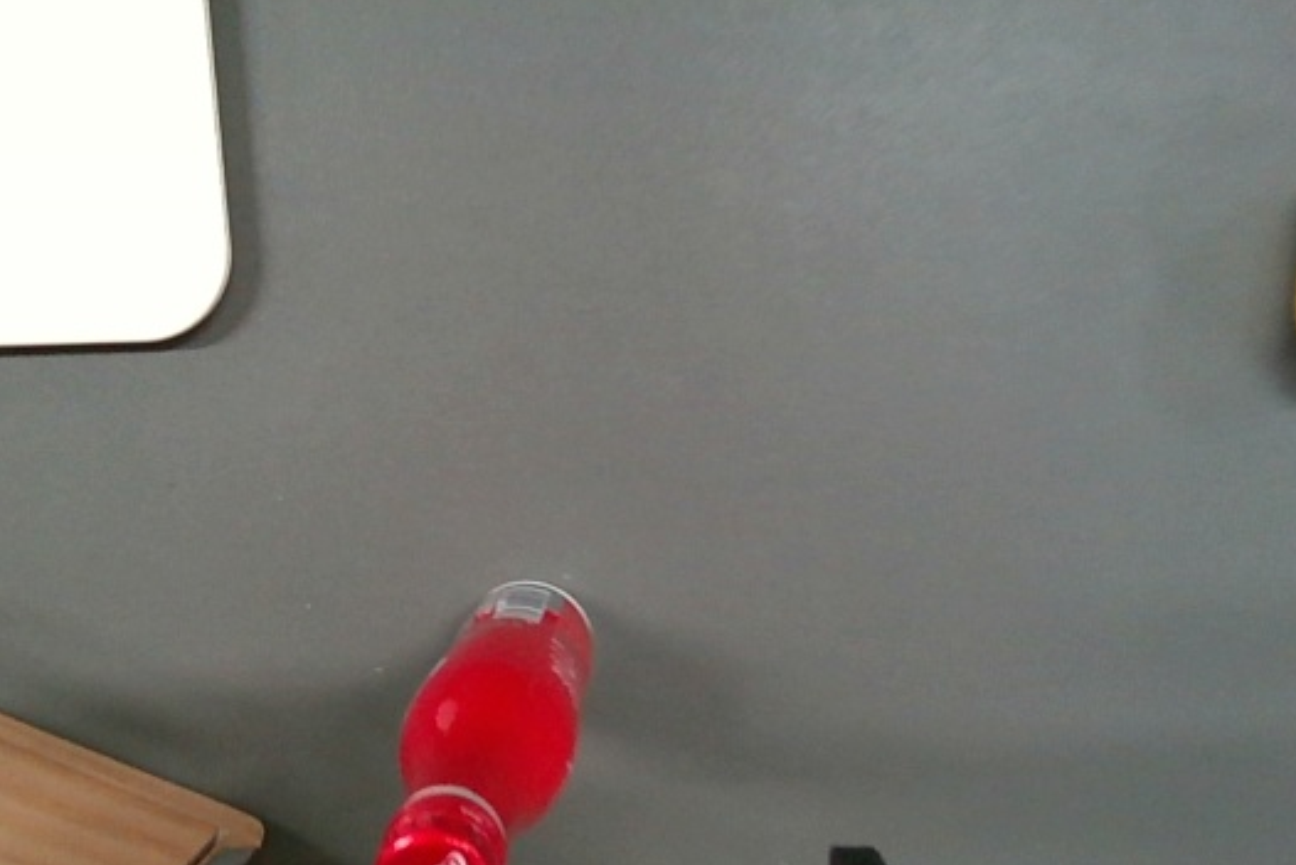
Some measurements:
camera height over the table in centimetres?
37.5 cm.
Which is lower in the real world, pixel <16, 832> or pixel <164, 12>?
Pixel <164, 12>.
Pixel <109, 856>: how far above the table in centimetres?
7.7 cm.
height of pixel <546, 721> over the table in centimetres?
11.5 cm.
